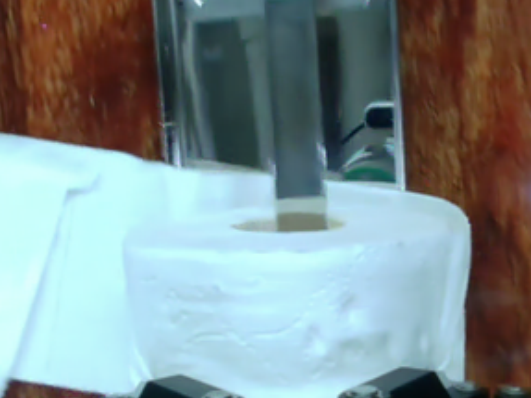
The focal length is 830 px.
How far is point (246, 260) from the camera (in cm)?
21.8
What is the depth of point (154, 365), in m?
0.23
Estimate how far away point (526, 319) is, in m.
0.37
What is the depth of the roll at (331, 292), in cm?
23.3
